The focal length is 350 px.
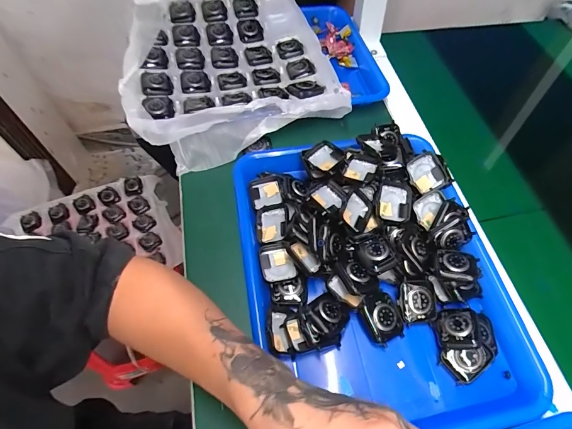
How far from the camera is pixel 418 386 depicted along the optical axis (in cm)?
30.4

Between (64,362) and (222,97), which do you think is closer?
(64,362)

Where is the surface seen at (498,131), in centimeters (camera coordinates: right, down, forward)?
(51.7, -20.0, 81.3)

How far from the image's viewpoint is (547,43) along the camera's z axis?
643 millimetres

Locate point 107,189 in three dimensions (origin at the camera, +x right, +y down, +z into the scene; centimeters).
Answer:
(-38.8, -5.3, 82.1)

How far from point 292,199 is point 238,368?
0.199 meters

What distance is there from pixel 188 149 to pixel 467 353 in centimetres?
37.8

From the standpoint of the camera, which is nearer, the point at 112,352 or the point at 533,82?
the point at 533,82

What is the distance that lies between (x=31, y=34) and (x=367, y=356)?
1.296 m

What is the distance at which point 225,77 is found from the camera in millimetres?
512

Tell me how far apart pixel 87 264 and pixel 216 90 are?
286 millimetres

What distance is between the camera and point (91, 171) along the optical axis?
4.617 ft

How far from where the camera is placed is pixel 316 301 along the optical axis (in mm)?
332

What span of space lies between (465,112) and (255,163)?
1.933 feet

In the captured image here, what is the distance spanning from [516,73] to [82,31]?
47.52 inches

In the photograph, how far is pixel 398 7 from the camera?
1256 millimetres

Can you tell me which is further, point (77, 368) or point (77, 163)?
point (77, 163)

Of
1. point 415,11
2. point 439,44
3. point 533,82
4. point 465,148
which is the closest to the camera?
point 439,44

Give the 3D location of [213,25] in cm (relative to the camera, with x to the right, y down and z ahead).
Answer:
(-10.9, -29.4, 57.6)

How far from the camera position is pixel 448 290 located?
1.100ft

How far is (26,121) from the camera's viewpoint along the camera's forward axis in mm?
1111

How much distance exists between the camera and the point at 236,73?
516 millimetres

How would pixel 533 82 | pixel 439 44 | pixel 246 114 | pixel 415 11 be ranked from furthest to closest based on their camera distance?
pixel 415 11 → pixel 533 82 → pixel 439 44 → pixel 246 114
